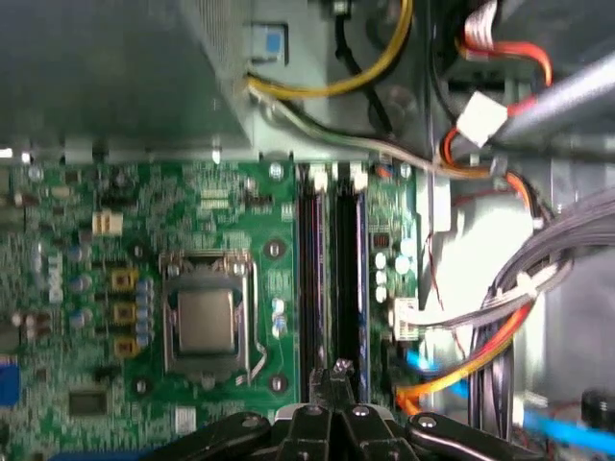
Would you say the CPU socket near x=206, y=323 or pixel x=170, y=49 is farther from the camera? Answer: The CPU socket near x=206, y=323.
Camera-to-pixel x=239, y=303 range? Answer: About 0.21 meters.
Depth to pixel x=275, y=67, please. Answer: About 0.22 meters.
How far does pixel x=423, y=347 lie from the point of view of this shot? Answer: About 0.22 meters.
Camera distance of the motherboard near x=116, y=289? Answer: About 0.21 meters.
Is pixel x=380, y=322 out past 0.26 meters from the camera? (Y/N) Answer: N.
